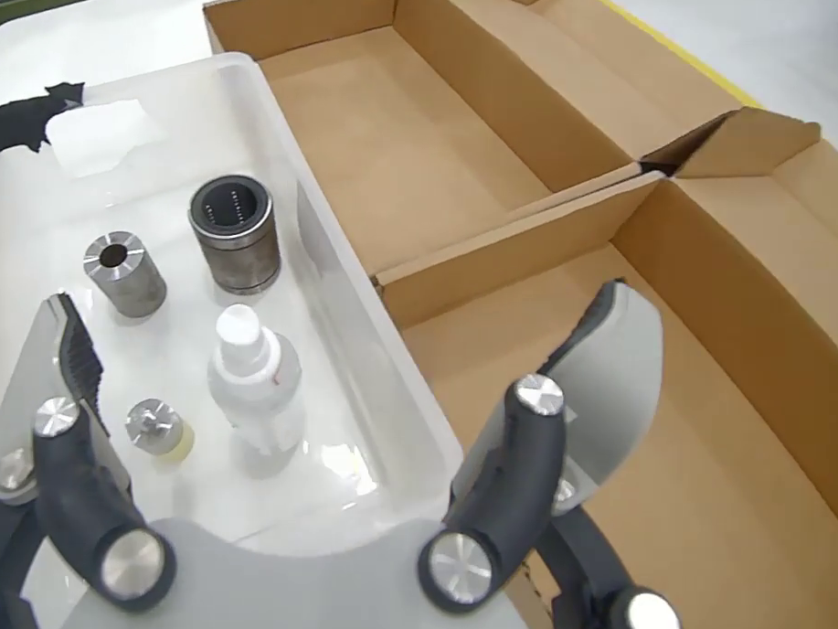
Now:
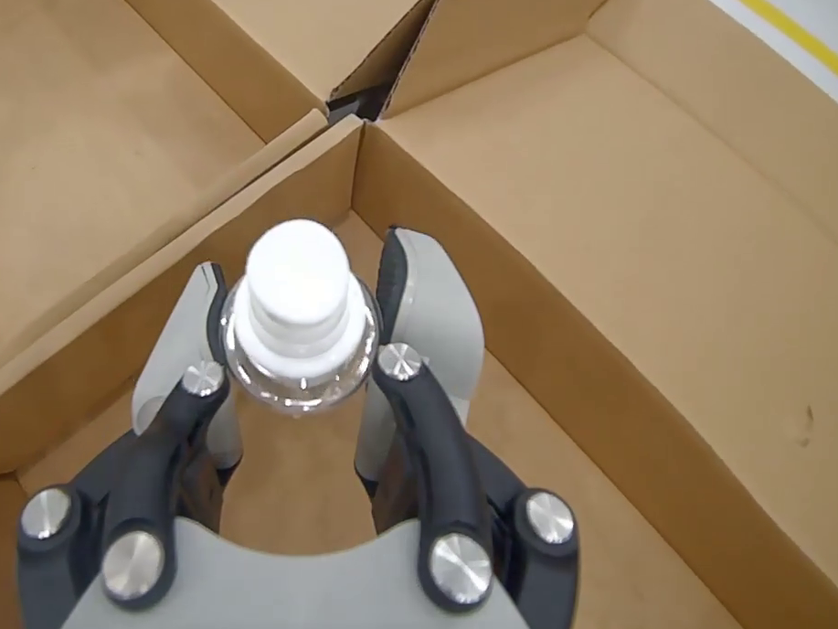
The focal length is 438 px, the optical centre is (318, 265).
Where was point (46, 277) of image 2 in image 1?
[395, 231]
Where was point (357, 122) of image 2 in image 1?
[659, 176]
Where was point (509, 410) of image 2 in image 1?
[720, 397]
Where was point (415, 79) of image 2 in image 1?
[696, 161]
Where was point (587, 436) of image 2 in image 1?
[780, 420]
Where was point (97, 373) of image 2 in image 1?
[464, 283]
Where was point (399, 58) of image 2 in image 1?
[687, 148]
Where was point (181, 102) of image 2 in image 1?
[488, 152]
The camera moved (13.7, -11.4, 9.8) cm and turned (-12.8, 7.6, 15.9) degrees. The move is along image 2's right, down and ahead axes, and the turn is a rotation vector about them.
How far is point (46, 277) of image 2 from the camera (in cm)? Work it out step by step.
Match in image 1: (395, 231)
Lens distortion: small
Without the rotation = (395, 231) rotated by (12.8, -7.6, -15.9) degrees = (312, 119)
Disparity in x = 312 - 46 = 266 px
Pixels from centre = 312 - 318 = -6 px
Depth = (focal length * move right - pixels from centre * move ahead) / disparity = (438 * 13.7 - (-6) * 9.8) / 266 = (6000.6 - (-58.8)) / 266 = 6059.4 / 266 = 22.8 cm
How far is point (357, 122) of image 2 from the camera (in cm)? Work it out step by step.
Match in image 1: (659, 176)
Lens distortion: too large to triangulate
Estimated depth ≈ 16.9 cm
